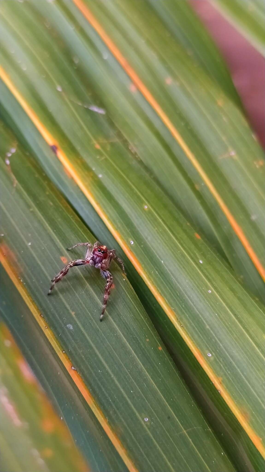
check: width of the spider at pixel 95,260 < 3 centimetres?
A) No
B) Yes
=> B) Yes
Along the viewing direction, how far away is the spider at pixel 95,260?
A) 9.6 centimetres
B) 5.5 centimetres
=> B) 5.5 centimetres
